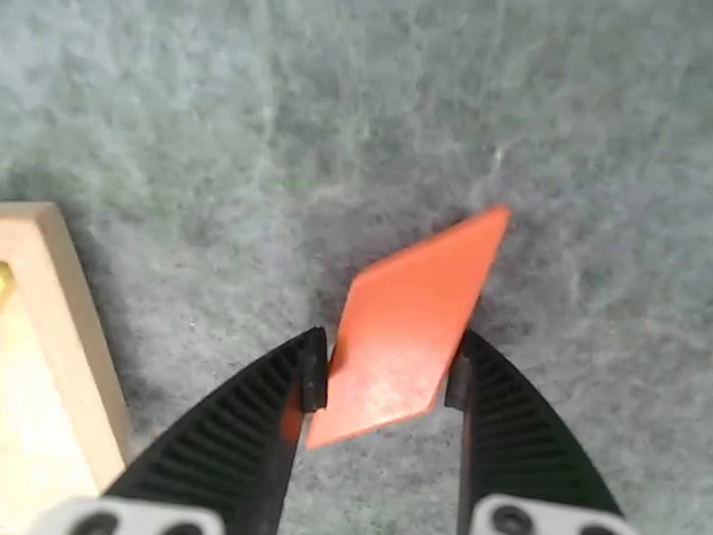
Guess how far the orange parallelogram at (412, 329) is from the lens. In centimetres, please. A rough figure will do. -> 11
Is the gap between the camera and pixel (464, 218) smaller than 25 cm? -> yes
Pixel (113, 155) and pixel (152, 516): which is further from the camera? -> pixel (113, 155)
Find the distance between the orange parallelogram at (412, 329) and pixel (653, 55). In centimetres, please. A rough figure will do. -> 7
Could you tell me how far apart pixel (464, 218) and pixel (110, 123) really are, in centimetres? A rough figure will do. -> 7
